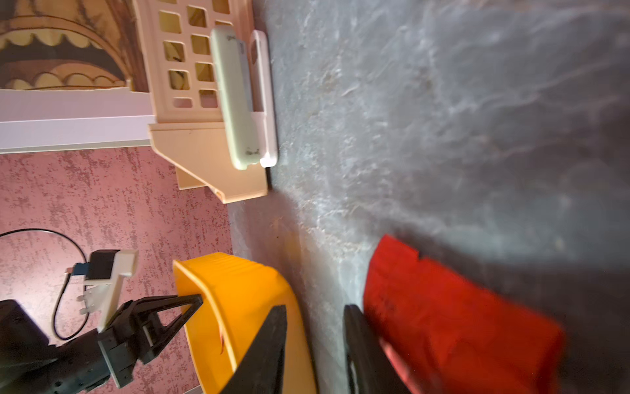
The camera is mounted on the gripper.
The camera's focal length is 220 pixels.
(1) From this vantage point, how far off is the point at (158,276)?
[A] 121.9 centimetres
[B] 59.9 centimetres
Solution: [B]
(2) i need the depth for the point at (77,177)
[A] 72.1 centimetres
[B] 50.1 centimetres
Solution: [B]
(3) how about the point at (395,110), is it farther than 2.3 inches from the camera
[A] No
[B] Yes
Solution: [B]
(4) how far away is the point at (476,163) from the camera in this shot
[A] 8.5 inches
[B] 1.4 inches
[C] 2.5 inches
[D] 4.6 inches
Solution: [C]
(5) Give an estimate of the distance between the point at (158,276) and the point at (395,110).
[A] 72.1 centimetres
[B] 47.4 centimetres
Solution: [A]
